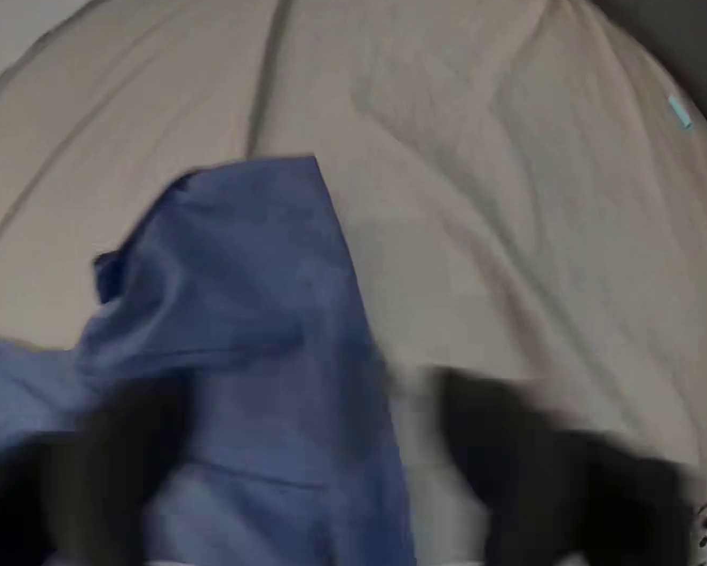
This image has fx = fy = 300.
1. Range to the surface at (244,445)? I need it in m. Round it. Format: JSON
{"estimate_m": 0.13}
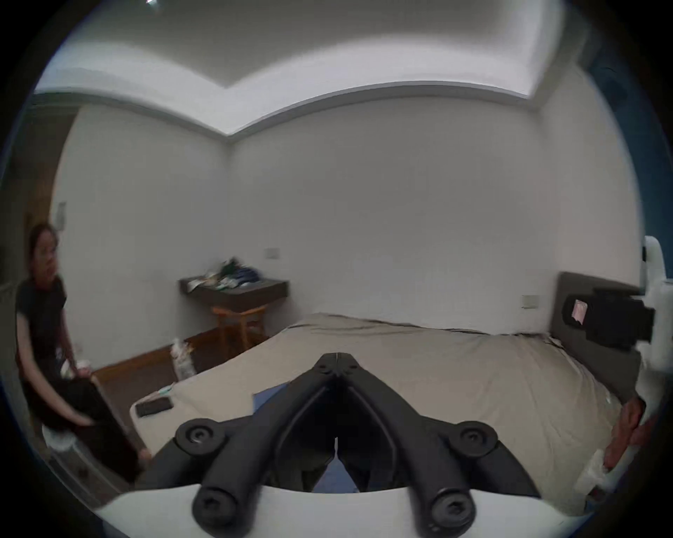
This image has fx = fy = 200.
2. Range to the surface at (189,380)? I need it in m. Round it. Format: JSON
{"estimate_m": 0.61}
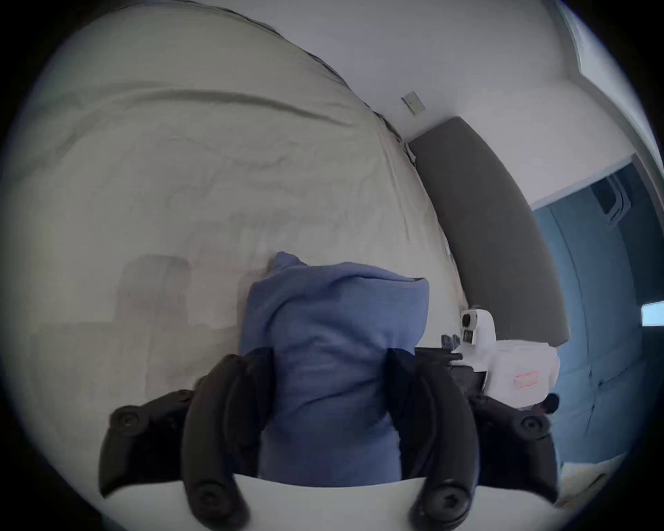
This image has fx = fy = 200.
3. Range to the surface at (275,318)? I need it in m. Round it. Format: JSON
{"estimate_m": 0.11}
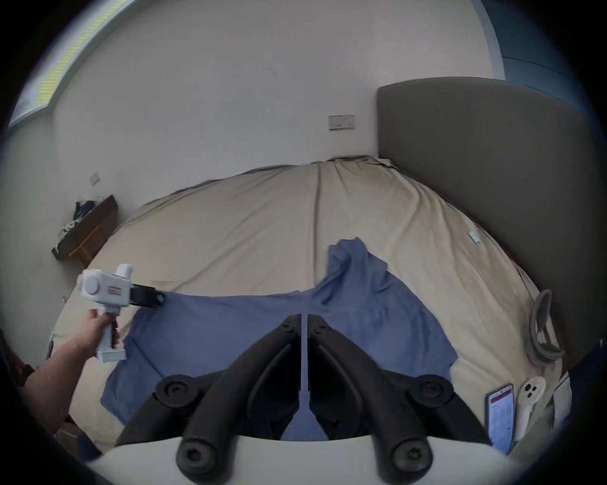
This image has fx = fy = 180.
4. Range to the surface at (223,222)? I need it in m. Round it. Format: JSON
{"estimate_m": 0.62}
